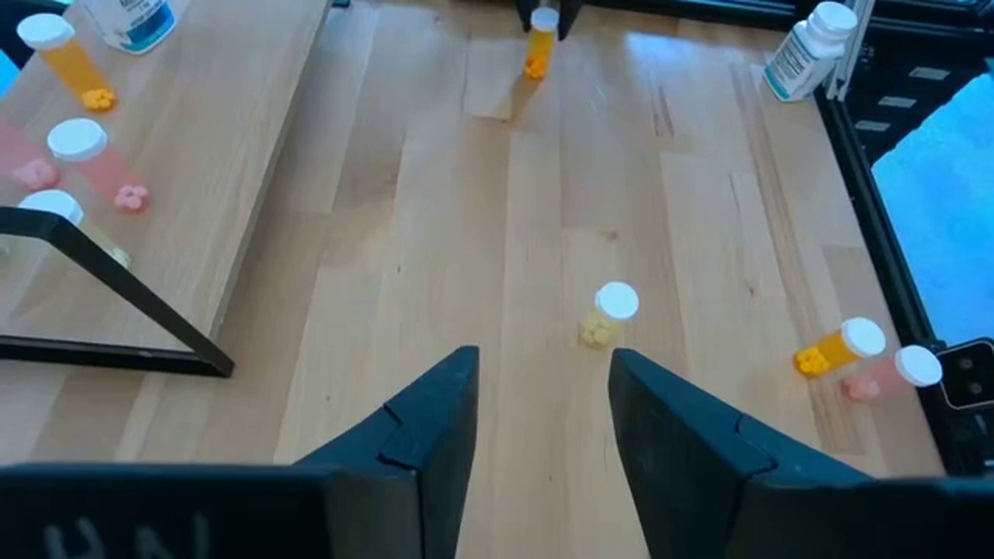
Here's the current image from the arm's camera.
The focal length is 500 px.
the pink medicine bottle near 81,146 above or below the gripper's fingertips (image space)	above
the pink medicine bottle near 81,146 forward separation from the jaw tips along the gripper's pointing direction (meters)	0.191
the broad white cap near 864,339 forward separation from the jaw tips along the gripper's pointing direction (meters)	0.211
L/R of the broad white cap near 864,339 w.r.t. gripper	right
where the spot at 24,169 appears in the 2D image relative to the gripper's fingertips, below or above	above
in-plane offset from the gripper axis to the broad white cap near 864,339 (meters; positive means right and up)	(0.237, -0.096)
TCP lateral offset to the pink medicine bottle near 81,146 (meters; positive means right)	-0.246
